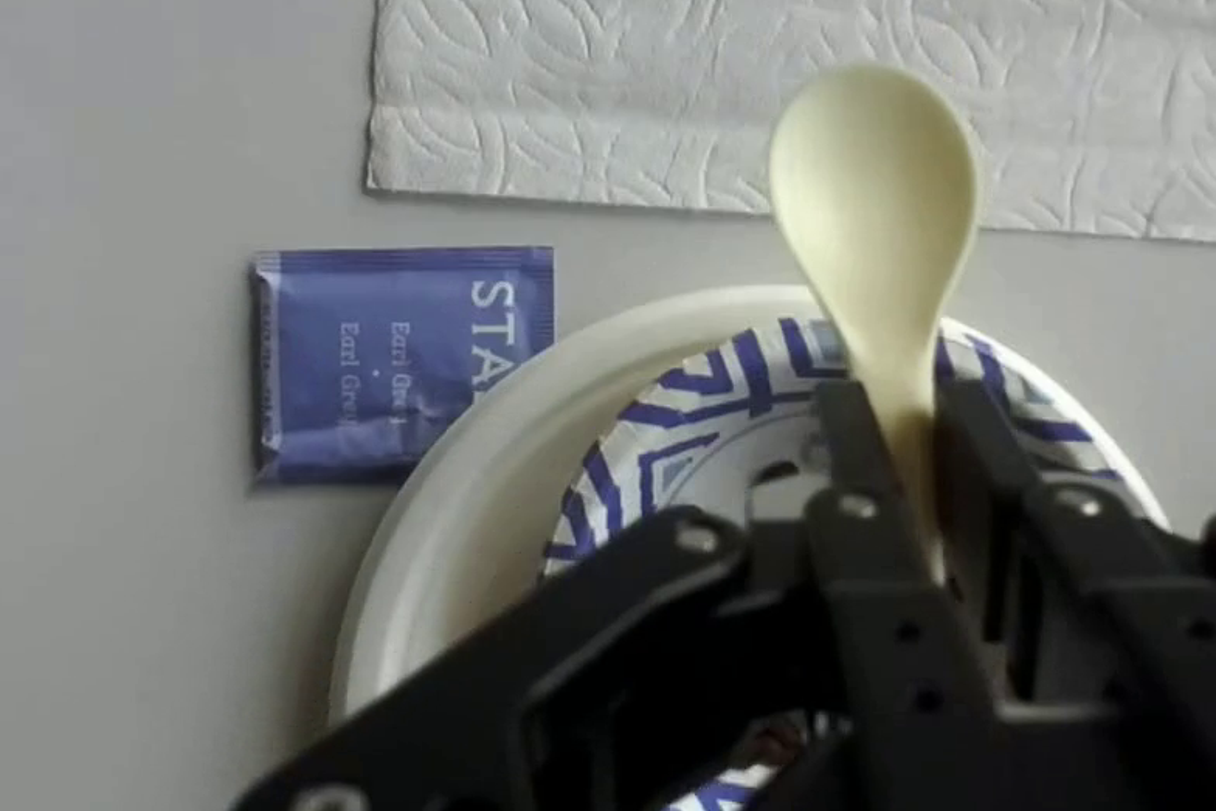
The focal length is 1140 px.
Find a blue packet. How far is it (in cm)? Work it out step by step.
Pixel: (402, 327)
Opposite edges: (259, 367), (520, 363)
Apparent span = √((520 − 259)² + (367 − 363)²) = 261 px
Physical span ≈ 6.7 cm
Distance from the camera = focal length × physical span / apparent span = 1140 × 6.7 / 261 = 29.3 cm
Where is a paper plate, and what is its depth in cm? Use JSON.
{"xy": [718, 421], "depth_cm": 28.4}
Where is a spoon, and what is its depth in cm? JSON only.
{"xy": [870, 149], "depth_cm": 18.9}
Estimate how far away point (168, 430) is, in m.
0.296
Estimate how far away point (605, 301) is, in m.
0.302
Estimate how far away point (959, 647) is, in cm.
9.6
